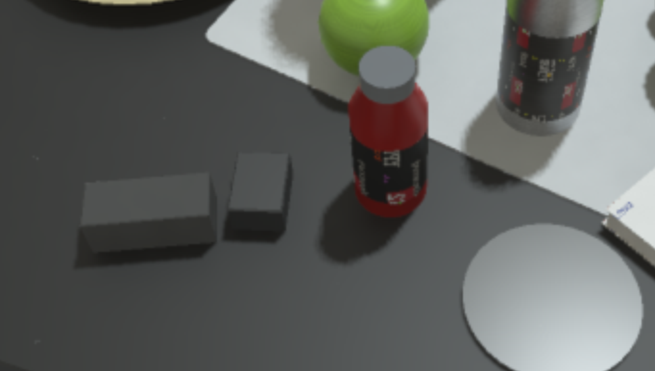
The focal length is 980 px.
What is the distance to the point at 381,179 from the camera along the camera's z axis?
571mm

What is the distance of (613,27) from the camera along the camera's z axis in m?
0.676

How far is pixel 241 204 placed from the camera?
58.7cm

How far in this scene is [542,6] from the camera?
54.0 centimetres

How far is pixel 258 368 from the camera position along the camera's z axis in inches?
21.76
